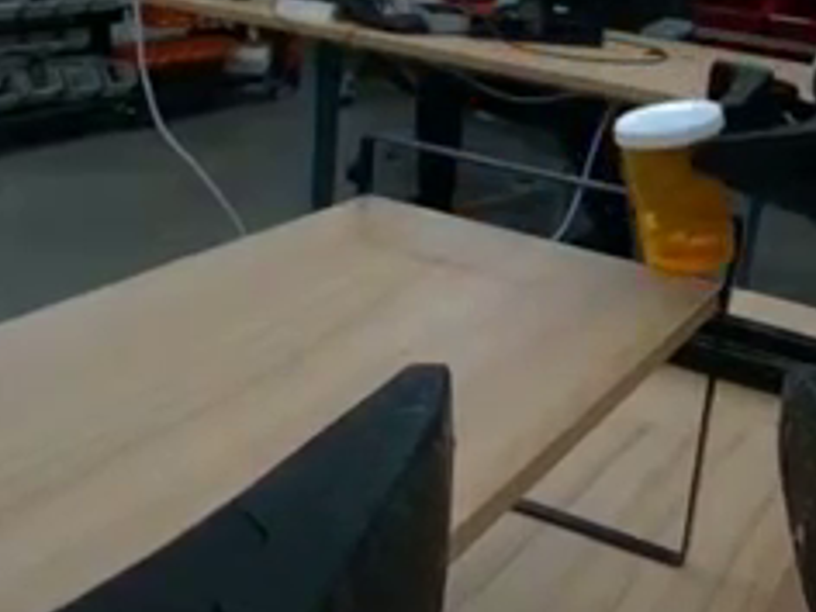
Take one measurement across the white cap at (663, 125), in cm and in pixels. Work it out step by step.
Actual span ≈ 4.5 cm
Endpoints: (615, 130), (722, 119)
Span in the image = √((722 − 615)² + (130 − 119)²) = 108 px
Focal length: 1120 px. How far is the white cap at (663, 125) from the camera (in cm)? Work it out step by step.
Depth = focal length × actual span / span in the image = 1120 × 4.5 / 108 = 46.7 cm
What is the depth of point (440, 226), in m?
0.559
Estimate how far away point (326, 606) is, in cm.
6.1
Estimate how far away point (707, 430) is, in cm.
69.6
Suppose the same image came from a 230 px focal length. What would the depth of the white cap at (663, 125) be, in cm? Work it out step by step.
Depth = focal length × actual span / span in the image = 230 × 4.5 / 108 = 9.6 cm
